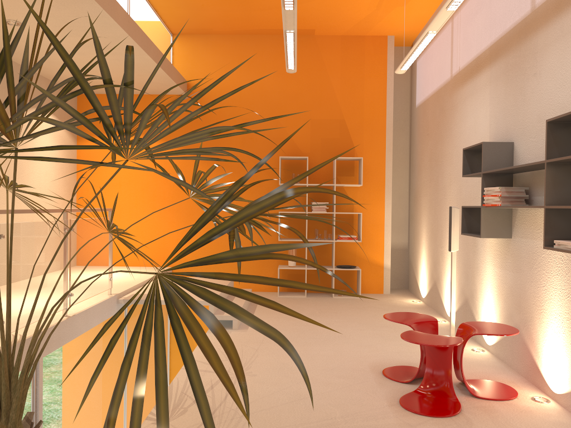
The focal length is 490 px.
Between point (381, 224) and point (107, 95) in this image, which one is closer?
point (107, 95)

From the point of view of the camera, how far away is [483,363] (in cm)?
414

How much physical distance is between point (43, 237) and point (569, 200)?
3621 millimetres

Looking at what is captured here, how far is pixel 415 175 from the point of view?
7377 millimetres

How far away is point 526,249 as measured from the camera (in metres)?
3.79

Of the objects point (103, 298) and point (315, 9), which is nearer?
point (103, 298)

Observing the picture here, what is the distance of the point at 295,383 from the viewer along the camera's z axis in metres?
3.62

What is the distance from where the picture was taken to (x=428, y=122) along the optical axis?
667cm

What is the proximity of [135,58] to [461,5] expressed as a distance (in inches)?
144

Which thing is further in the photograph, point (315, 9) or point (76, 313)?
point (315, 9)

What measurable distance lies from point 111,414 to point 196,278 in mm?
5707

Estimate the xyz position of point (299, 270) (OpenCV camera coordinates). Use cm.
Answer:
(21, 85, 743)

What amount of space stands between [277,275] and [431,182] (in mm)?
2617

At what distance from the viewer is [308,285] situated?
1.17 metres

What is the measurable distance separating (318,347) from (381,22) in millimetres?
4600

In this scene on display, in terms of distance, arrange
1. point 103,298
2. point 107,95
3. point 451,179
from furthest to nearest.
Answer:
point 451,179, point 103,298, point 107,95

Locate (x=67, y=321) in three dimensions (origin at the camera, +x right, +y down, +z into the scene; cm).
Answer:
(-179, 89, 406)

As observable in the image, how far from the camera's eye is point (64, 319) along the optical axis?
404cm

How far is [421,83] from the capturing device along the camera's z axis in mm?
7087

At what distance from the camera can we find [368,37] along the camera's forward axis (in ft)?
24.1

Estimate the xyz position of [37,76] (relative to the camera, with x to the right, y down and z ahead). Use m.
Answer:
(-0.81, -0.45, 1.62)

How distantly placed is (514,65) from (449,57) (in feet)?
6.09

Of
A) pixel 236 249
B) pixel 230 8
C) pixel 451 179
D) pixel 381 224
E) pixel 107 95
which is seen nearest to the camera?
pixel 236 249
